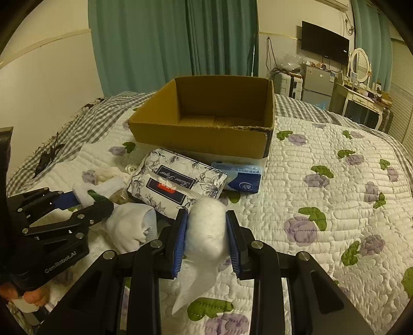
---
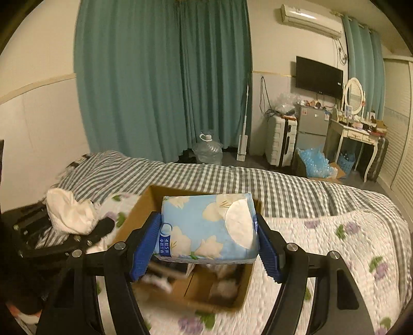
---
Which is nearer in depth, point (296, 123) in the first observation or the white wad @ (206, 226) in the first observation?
The white wad @ (206, 226) in the first observation
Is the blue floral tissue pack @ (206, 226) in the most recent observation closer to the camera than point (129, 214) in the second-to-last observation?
Yes
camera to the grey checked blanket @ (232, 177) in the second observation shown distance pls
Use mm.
Approximately 487mm
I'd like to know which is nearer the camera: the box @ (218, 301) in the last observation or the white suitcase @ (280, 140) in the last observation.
The box
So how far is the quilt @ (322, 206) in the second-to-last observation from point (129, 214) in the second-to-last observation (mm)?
Approximately 254mm
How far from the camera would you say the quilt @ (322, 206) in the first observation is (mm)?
Approximately 182mm
